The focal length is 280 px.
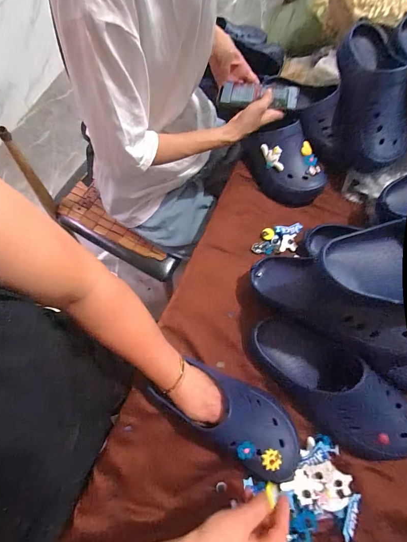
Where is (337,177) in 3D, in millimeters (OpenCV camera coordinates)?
(284, -198, 624)

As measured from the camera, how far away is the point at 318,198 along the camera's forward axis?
61.1cm

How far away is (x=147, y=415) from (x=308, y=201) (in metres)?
0.52

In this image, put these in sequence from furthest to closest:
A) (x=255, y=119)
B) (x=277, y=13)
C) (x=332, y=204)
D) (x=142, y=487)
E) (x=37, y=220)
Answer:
(x=277, y=13) > (x=332, y=204) > (x=255, y=119) > (x=142, y=487) > (x=37, y=220)

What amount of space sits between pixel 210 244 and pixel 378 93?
41.2cm

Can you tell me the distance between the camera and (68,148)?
1549 millimetres

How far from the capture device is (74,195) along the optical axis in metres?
0.81

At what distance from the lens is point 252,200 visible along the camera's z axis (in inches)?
23.80

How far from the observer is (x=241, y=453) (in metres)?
0.39

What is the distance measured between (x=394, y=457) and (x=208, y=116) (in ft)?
2.52

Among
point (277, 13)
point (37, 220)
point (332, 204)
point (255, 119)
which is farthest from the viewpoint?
point (277, 13)

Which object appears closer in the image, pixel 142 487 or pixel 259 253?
pixel 142 487

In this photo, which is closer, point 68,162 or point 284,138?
point 284,138

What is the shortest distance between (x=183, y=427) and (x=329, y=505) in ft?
0.80

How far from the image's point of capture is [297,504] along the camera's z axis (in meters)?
0.41

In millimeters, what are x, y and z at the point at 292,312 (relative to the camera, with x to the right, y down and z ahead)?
(151, 73, 488)

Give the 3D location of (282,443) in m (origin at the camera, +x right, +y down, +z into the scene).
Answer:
(0.117, 0.256, 0.416)

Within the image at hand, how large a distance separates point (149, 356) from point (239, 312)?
211 millimetres

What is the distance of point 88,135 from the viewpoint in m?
0.61

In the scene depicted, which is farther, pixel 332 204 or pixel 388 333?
pixel 332 204

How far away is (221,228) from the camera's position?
1.956 ft

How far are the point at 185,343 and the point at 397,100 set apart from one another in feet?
1.89

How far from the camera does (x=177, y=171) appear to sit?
0.69m
